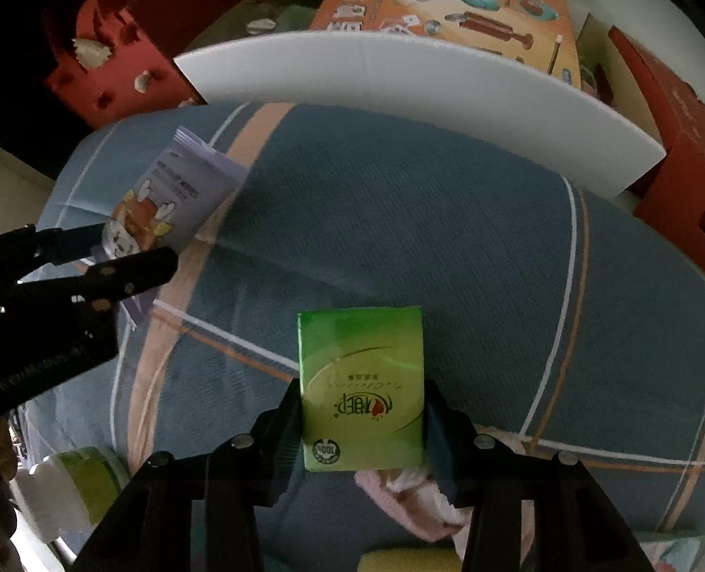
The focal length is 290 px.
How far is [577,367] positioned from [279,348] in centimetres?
15.2

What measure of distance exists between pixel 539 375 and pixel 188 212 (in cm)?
19.0

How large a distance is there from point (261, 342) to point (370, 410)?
6.6 cm

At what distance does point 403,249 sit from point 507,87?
0.130 metres

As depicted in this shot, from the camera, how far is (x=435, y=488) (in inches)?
3.41

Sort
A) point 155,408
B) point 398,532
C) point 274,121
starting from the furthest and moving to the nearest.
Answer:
point 274,121 > point 155,408 > point 398,532

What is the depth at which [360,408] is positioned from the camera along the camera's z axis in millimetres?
100

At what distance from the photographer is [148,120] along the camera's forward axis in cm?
20.4

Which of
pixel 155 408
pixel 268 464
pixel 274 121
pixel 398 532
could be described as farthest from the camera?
pixel 274 121

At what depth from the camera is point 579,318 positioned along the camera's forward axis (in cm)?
11.9

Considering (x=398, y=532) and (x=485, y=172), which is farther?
(x=485, y=172)

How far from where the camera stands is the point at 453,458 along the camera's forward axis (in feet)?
0.224

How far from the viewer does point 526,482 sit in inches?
2.26

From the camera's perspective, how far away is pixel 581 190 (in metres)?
0.137

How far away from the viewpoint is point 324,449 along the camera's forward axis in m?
0.098

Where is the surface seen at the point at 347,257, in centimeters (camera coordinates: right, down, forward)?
(-0.2, -1.4, 14.1)

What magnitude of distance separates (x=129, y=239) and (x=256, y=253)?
0.071 metres

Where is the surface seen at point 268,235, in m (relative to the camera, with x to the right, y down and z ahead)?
(-0.044, -0.027, 0.149)

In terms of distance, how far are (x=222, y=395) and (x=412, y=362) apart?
99mm

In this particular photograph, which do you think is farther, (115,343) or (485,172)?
(485,172)

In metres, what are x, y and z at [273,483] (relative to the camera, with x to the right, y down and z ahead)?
(-0.022, 0.054, 0.065)

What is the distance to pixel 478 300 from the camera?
0.421 feet

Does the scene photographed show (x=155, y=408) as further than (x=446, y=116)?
No
